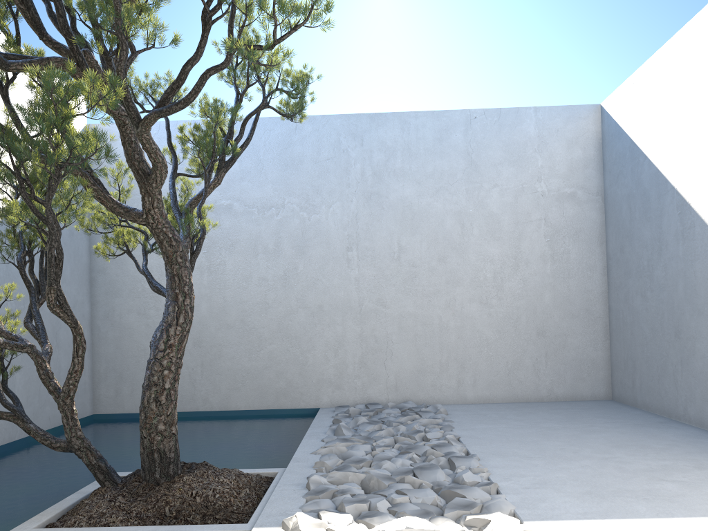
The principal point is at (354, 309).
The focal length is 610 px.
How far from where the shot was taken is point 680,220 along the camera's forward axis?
432 centimetres

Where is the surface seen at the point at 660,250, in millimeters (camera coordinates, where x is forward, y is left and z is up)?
(4630, -2322, 448)

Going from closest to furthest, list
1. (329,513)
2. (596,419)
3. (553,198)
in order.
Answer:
(329,513) < (596,419) < (553,198)

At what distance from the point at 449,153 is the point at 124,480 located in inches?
164

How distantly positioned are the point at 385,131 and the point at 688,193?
8.78 feet

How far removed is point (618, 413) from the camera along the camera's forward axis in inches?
192

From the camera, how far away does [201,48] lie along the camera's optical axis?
213 centimetres

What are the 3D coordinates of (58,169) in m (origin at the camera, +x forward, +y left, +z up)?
(2.13, 1.03, 0.49)

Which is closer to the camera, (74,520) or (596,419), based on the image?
(74,520)

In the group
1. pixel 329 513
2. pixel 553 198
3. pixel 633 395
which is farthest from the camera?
pixel 553 198

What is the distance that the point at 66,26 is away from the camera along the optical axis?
2.29 meters

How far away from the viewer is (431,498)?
8.62 ft

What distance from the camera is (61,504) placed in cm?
283

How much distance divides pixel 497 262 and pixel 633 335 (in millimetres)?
1332

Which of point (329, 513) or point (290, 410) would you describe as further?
point (290, 410)

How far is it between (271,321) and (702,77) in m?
3.87

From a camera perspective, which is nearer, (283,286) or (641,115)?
(641,115)

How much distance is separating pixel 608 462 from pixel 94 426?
4.16 meters

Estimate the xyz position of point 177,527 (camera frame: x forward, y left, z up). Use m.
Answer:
(2.46, 0.71, -0.87)

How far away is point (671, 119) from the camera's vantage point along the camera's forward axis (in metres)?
4.40

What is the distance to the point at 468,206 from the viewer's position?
5716mm

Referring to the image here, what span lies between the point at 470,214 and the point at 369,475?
132 inches

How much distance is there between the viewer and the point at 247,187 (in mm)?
5770
